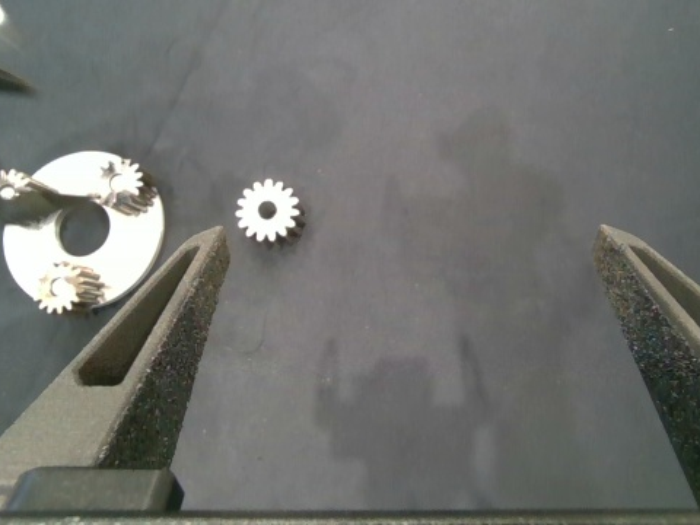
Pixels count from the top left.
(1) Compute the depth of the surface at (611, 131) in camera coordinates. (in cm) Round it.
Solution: About 39 cm from the camera.
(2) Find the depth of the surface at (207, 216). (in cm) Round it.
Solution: 41 cm.
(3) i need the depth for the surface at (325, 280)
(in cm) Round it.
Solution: Depth: 39 cm.
